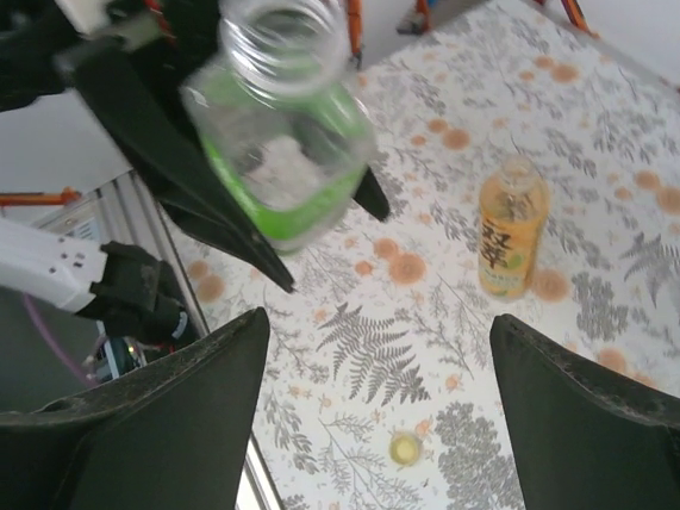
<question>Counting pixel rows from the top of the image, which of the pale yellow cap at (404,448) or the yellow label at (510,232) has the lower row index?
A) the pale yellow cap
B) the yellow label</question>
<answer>B</answer>
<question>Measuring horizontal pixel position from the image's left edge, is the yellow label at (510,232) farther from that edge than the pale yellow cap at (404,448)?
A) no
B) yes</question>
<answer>B</answer>
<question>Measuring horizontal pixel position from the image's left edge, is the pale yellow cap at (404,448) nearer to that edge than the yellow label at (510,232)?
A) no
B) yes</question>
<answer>B</answer>
